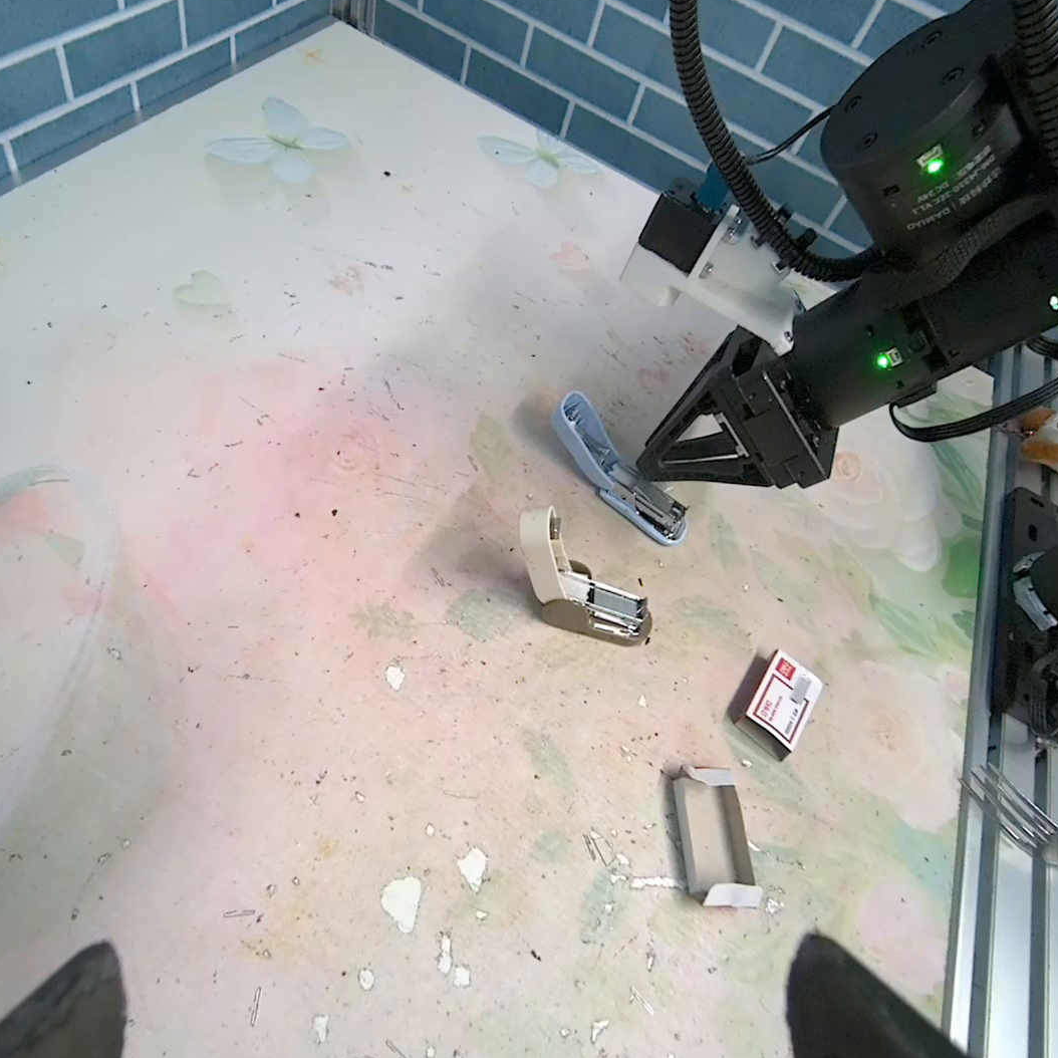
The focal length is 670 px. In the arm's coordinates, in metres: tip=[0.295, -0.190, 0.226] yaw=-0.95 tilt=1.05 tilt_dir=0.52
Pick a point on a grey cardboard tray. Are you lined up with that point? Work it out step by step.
Grey cardboard tray: at (714, 842)
Going straight down, the gripper lands at: (343, 1022)
Error right in the picture ≈ 0.177 m
Error up in the picture ≈ 0.070 m
Picture right, in the arm's axes = (cos(yaw), sin(yaw)) = (cos(-0.95), sin(-0.95)) = (0.582, -0.813)
Picture up, in the arm's axes = (-sin(yaw), cos(yaw)) = (0.813, 0.582)
Move = error right × picture right + error up × picture up = 0.177 × (0.582, -0.813) + 0.070 × (0.813, 0.582) = (0.160, -0.103) m
Target = tip + move = (0.295, -0.190) + (0.160, -0.103) = (0.455, -0.293) m
Length of the move = √(0.160² + (-0.103)²) = 0.190 m
Lined up (within 0.02 m)? 0.190 ≥ 0.02, so no
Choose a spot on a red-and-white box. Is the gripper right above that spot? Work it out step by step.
Red-and-white box: at (788, 692)
Going straight down, the gripper lands at: (343, 1022)
Error right in the picture ≈ 0.235 m
Error up in the picture ≈ 0.147 m
Picture right, in the arm's axes = (cos(yaw), sin(yaw)) = (cos(-0.95), sin(-0.95)) = (0.582, -0.813)
Picture up, in the arm's axes = (-sin(yaw), cos(yaw)) = (0.813, 0.582)
Move = error right × picture right + error up × picture up = 0.235 × (0.582, -0.813) + 0.147 × (0.813, 0.582) = (0.256, -0.106) m
Target = tip + move = (0.295, -0.190) + (0.256, -0.106) = (0.551, -0.296) m
Length of the move = √(0.256² + (-0.106)²) = 0.277 m
Lined up (within 0.02 m)? 0.277 ≥ 0.02, so no
